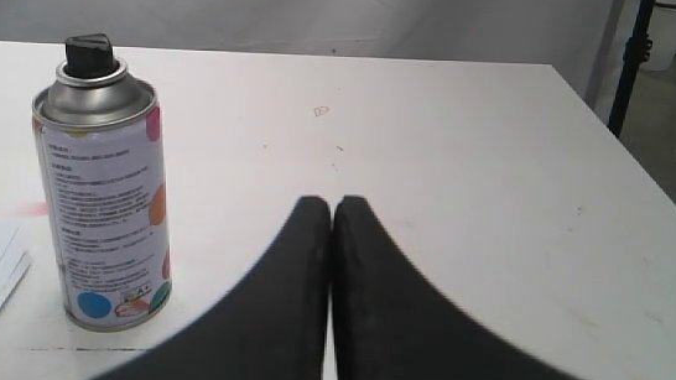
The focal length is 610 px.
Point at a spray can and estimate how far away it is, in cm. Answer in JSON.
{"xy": [105, 193], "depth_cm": 30.3}
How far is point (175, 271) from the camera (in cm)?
38.7
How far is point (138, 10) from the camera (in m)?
0.930
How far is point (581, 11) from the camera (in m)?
1.027
